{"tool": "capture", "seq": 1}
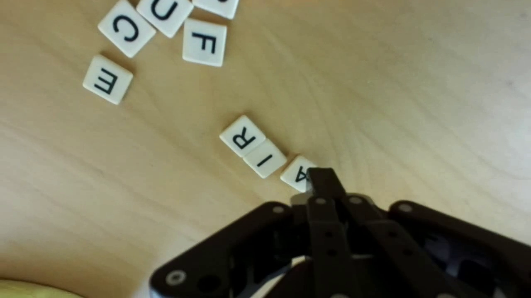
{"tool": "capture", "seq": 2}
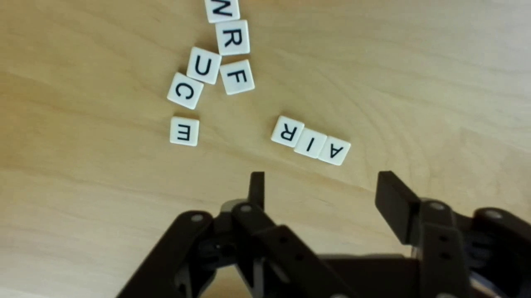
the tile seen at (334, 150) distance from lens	218 millimeters
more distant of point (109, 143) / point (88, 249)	point (88, 249)
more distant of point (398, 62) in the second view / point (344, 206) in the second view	point (344, 206) in the second view
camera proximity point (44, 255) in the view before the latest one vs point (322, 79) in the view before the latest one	point (322, 79) in the view before the latest one
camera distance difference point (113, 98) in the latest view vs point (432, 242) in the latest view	106 millimeters
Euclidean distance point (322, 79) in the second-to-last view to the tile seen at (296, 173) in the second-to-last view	56 millimeters
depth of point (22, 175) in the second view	219 millimeters
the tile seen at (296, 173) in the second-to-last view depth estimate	179 millimeters
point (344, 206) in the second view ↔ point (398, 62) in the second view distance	114 millimeters
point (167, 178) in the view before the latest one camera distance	181 millimeters
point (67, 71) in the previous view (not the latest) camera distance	149 millimeters
